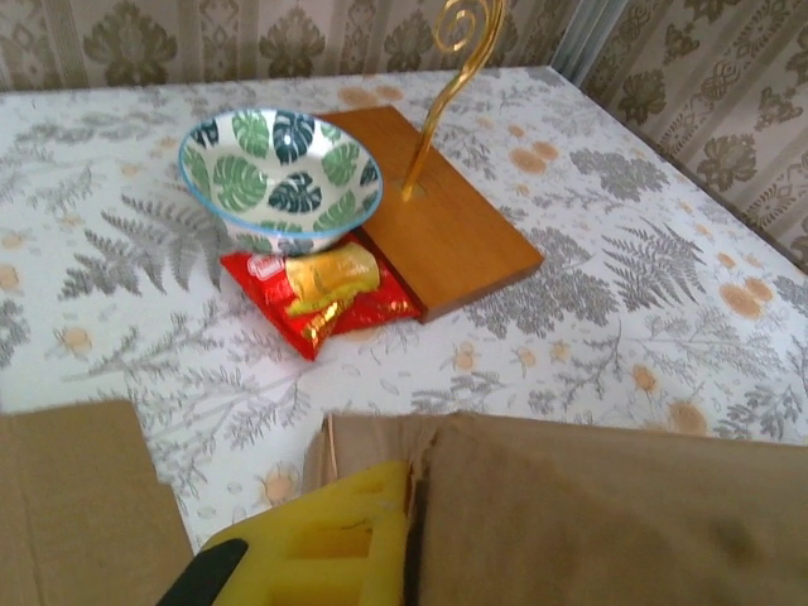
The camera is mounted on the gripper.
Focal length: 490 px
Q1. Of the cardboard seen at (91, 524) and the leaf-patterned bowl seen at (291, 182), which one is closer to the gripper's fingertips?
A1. the cardboard

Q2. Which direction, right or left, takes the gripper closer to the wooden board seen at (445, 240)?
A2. right

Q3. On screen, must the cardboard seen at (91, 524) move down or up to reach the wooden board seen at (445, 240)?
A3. up

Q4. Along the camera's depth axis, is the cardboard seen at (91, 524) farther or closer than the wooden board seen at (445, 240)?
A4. closer

